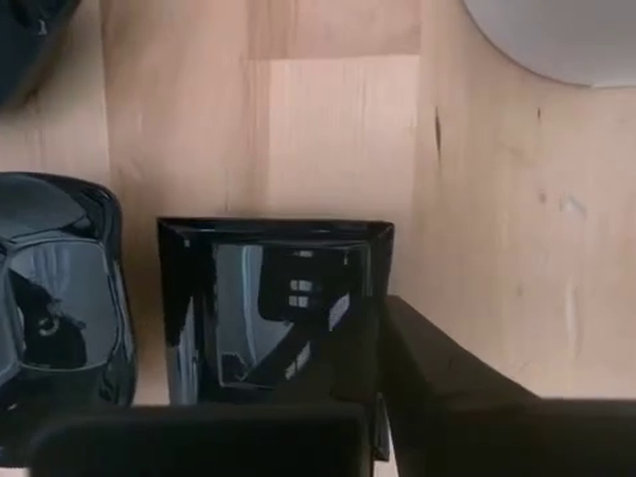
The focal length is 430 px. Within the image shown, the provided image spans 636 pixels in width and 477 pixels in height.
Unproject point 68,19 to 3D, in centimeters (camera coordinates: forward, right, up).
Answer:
(11.5, -6.5, 5.7)

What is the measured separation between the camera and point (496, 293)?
0.11 meters

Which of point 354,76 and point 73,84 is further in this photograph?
point 73,84

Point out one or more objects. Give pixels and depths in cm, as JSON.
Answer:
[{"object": "square plate", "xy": [268, 312], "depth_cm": 11.3}, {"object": "leaf plate", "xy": [9, 318], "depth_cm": 12.2}]

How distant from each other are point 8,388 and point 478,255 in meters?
0.14

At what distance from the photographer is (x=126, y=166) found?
5.25 inches

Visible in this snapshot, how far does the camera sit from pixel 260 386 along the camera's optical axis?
11.6cm

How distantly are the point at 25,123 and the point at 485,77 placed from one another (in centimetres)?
13.8

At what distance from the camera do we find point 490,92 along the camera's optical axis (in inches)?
4.15

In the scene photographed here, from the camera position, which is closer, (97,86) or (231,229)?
(231,229)

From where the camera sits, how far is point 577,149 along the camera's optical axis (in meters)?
0.10

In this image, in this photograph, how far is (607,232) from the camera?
103 mm

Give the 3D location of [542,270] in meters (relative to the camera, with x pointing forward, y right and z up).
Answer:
(0.108, 0.058, -0.008)

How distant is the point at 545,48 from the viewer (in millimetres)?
99

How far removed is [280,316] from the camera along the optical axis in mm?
112

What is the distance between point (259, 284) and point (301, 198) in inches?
1.06

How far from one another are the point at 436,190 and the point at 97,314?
0.10 metres
